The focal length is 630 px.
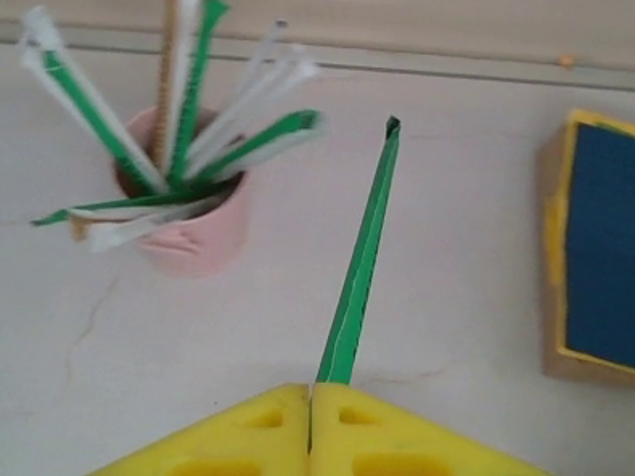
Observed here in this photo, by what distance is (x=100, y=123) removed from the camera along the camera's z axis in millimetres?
386

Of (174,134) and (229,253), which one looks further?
(229,253)

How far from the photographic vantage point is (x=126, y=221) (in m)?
0.345

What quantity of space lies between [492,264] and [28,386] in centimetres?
38.0

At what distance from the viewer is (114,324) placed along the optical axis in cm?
49.1

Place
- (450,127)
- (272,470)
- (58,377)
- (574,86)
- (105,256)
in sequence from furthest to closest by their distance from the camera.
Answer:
(574,86), (450,127), (105,256), (58,377), (272,470)

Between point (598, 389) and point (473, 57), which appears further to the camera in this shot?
point (473, 57)

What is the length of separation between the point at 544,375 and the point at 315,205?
22.9cm

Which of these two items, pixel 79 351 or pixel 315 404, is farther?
pixel 79 351

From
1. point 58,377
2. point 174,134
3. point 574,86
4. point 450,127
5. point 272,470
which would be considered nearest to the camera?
point 272,470

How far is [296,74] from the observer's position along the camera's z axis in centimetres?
37.5

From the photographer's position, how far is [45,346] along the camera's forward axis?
480 millimetres

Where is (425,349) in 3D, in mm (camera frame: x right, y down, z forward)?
(85, 88, 513)

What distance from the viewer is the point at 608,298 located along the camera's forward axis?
1.569 feet

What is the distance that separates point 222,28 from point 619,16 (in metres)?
0.381

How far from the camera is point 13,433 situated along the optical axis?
1.496 feet

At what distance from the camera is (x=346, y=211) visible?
54.8cm

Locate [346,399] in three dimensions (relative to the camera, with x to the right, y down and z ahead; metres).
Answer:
(0.004, 0.021, 0.087)

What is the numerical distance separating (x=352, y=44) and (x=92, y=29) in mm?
257

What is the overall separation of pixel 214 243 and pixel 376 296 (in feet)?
0.476

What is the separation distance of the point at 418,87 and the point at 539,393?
0.292m

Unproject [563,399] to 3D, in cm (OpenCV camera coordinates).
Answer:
(19.3, 12.6, 51.1)

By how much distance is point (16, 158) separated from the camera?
0.530 meters
